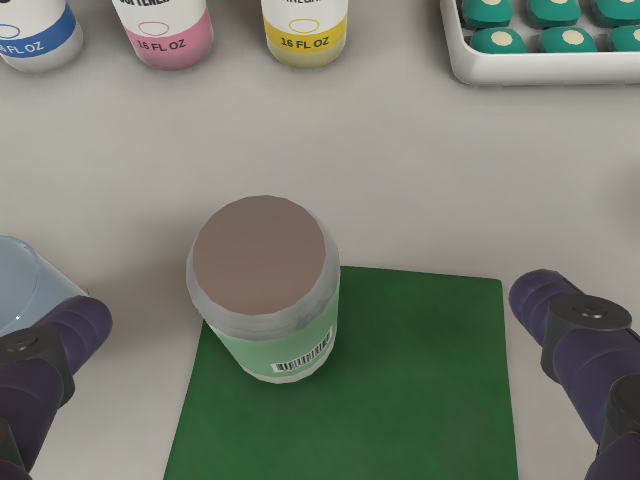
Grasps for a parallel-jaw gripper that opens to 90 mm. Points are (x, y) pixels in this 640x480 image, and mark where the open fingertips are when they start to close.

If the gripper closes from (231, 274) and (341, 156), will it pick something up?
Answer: No

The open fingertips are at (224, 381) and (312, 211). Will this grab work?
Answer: Yes

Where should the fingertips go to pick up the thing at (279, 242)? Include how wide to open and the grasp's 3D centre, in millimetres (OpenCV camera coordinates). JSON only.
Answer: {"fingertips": [[174, 317], [359, 261]], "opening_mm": 88, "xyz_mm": [-23, 22, 211]}

